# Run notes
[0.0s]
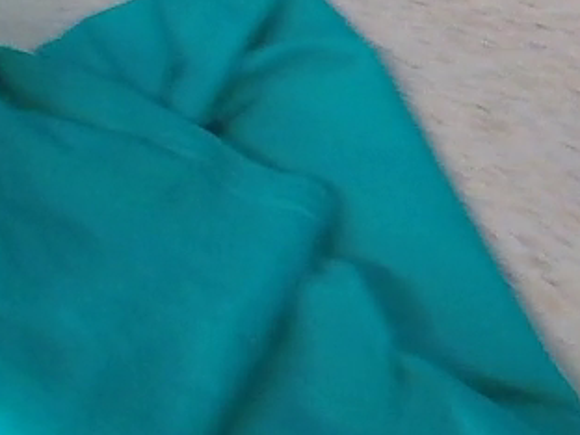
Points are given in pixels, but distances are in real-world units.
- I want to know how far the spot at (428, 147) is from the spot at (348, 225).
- ~49 millimetres
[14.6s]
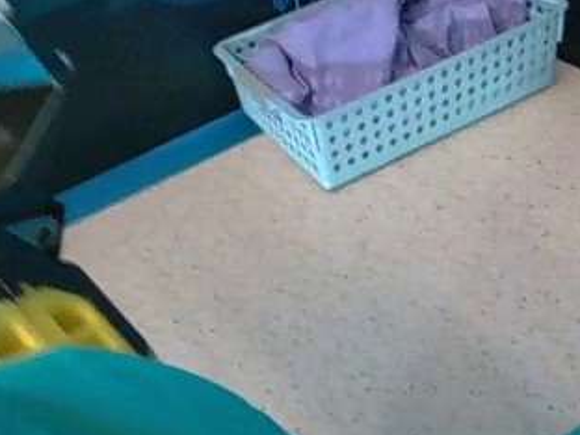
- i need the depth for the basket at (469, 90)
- ~681 millimetres
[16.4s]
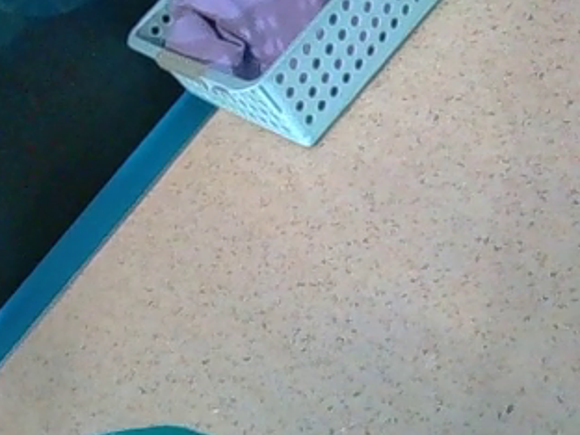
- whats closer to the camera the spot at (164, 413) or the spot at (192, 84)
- the spot at (164, 413)
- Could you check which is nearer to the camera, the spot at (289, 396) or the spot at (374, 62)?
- the spot at (289, 396)
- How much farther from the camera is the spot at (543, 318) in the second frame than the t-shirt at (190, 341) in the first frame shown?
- 309 millimetres
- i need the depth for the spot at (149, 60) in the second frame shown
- ~765 millimetres
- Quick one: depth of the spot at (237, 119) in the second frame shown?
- ~821 millimetres
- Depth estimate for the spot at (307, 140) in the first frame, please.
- ~278 millimetres
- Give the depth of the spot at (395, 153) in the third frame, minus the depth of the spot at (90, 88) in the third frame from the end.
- 268 millimetres
